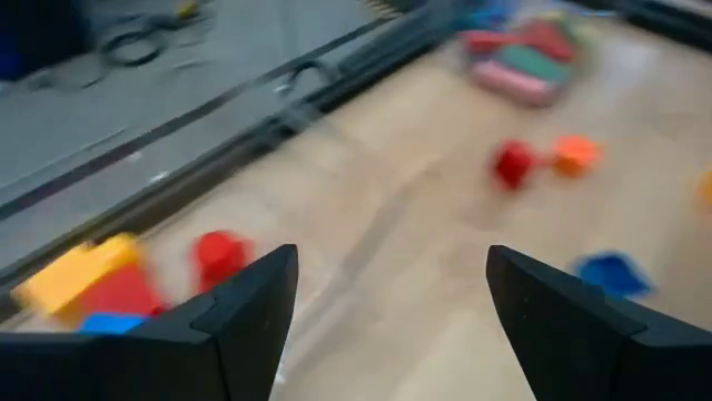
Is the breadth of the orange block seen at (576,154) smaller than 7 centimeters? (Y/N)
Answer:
Y.
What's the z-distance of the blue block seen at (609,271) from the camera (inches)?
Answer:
9.7 inches.
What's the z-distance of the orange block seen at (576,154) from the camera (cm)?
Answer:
31.8 centimeters.
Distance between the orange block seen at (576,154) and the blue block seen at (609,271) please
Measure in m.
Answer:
0.117 meters.
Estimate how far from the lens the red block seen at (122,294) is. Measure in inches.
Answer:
8.0 inches.
